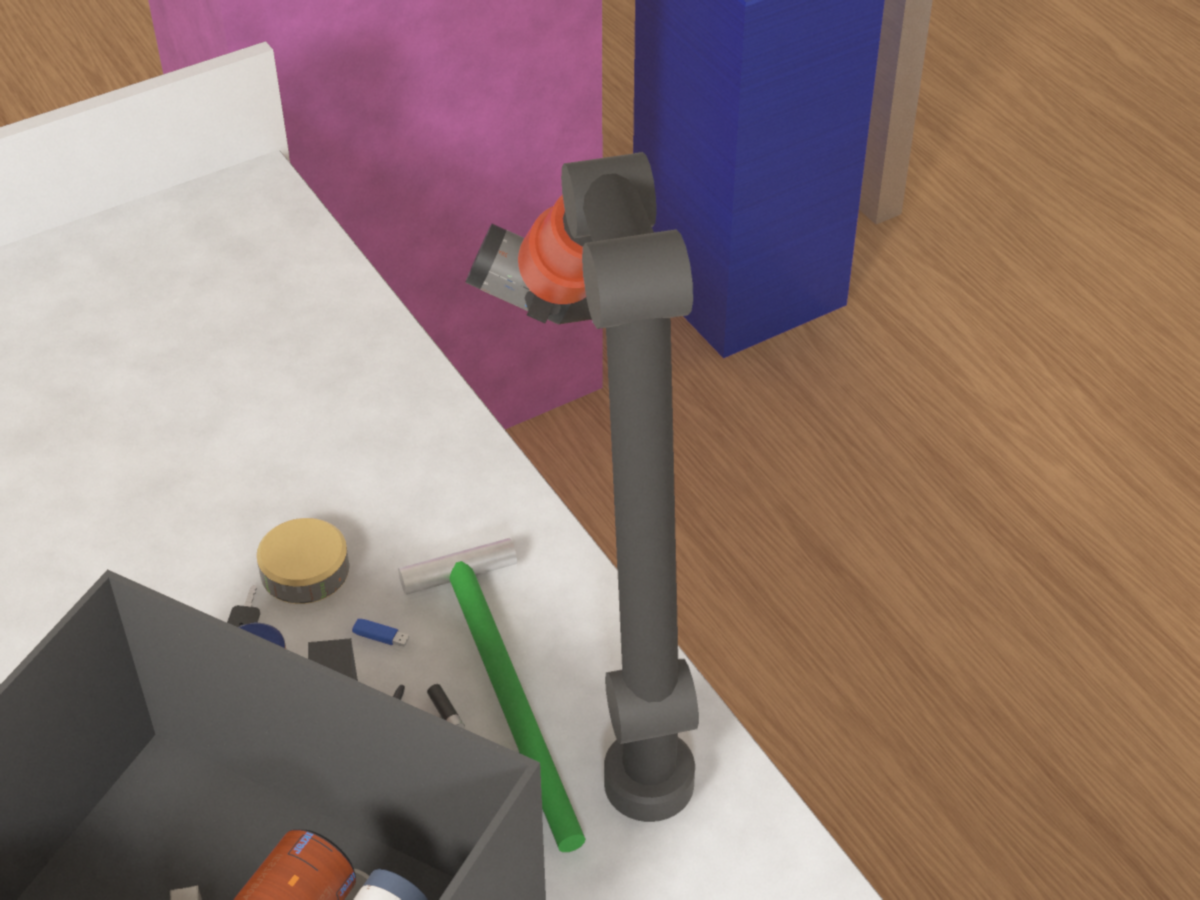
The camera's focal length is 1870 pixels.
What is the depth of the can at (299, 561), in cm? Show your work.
Actual size ~ 8.4 cm
Opposite edges: (258, 568), (347, 553)
Size in pixels = sqrt((347 - 258)**2 + (568 - 553)**2) = 90 px
Depth = focal length * actual size / size in pixels = 1870 * 8.4 / 90 = 174.5 cm
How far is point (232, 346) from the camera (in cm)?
201.3
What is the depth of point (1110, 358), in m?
3.341
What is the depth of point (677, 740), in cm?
157.4
